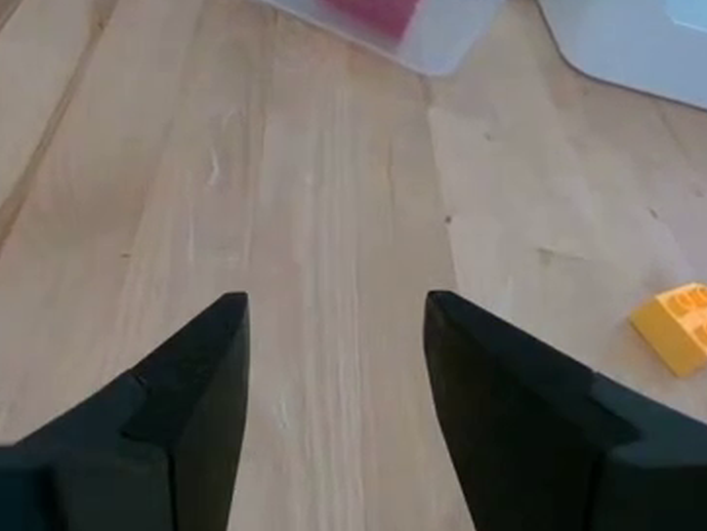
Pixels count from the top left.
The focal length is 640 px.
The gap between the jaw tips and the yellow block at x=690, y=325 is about 21.9 cm.
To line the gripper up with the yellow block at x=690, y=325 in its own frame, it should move 15.9 cm right and 7.9 cm down.
